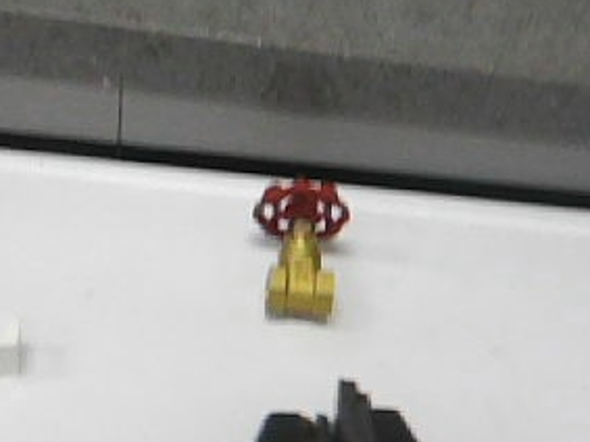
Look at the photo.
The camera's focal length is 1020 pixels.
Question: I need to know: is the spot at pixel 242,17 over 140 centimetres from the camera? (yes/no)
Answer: No

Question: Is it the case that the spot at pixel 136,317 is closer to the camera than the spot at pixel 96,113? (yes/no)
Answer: Yes

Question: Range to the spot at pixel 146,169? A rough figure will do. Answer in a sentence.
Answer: The photo places the spot at pixel 146,169 at a depth of 61 centimetres.

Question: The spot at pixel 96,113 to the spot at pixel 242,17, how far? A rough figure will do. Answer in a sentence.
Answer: In the real scene, the spot at pixel 96,113 and the spot at pixel 242,17 are separated by 10 centimetres, point to point.

